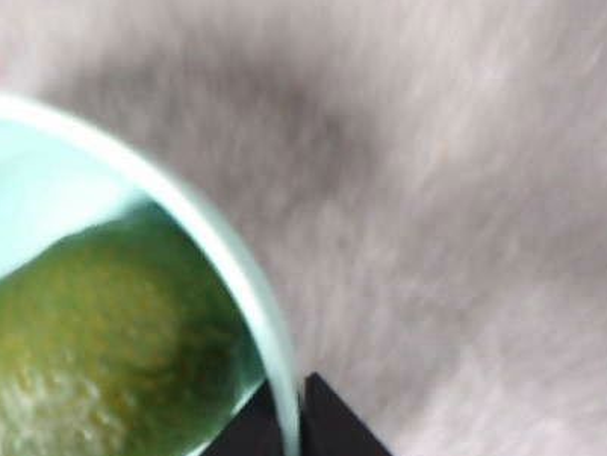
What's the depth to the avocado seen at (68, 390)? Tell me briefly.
Roughly 11.2 centimeters from the viewpoint.
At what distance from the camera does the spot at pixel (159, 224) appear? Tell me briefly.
Looks like 13.5 centimeters.
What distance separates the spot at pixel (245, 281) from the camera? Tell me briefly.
10.6 centimeters.
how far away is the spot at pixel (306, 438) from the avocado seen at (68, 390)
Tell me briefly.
About 4.0 centimeters.
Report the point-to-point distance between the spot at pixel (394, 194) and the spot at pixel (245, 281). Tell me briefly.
Around 5.7 centimeters, point to point.
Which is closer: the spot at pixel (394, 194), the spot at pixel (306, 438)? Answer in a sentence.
The spot at pixel (306, 438) is closer to the camera.
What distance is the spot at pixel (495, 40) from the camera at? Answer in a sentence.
The spot at pixel (495, 40) sits about 14.4 centimeters away.
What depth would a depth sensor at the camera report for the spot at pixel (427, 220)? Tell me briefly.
About 15.2 centimeters from the camera.
